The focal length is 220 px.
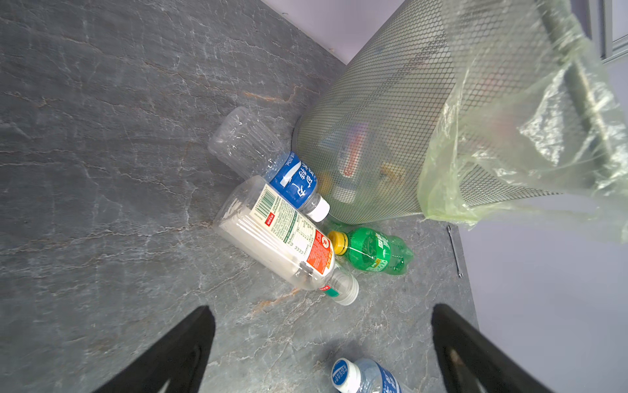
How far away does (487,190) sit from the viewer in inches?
7.32

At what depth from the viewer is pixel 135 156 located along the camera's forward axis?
0.716ft

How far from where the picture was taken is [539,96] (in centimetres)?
12.7

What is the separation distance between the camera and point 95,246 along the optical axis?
0.607ft

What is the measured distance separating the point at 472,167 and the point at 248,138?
0.678ft

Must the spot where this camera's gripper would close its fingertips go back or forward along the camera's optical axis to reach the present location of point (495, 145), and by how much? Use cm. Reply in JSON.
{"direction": "forward", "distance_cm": 5.7}

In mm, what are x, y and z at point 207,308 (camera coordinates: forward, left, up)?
(94, 47, -46)

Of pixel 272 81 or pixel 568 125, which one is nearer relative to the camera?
pixel 568 125

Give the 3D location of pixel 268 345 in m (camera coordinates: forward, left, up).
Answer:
(0.252, 0.055, -0.162)

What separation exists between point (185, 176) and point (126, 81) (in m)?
0.107

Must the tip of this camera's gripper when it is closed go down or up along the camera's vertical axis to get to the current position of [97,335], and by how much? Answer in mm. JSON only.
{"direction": "down", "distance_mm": 54}

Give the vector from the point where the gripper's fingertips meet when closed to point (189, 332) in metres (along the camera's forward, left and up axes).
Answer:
(-0.015, 0.046, 0.003)

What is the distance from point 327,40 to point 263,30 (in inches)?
6.66

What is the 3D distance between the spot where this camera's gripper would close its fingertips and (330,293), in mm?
203

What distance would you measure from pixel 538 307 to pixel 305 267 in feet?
2.223

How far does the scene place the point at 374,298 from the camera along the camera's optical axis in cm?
37.9

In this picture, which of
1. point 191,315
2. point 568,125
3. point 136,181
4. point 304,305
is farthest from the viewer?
point 304,305

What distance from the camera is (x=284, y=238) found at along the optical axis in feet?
0.725

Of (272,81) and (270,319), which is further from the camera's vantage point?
(272,81)

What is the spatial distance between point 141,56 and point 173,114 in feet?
0.220

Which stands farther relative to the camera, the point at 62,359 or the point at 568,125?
the point at 62,359

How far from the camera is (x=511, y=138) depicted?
0.143m

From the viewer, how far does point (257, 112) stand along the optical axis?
32.3 cm

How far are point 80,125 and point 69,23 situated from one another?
0.328 feet

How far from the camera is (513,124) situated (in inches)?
5.49

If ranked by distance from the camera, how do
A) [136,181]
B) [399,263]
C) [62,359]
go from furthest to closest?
[399,263]
[136,181]
[62,359]

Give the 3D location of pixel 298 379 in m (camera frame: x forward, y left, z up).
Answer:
(0.263, 0.022, -0.208)
